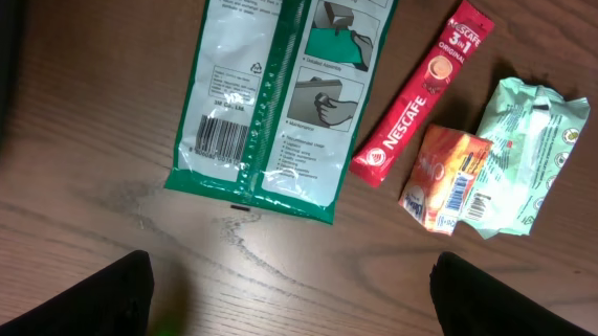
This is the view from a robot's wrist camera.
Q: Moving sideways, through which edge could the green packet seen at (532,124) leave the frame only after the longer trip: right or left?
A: Left.
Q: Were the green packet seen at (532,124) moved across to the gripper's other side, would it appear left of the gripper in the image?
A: Yes.
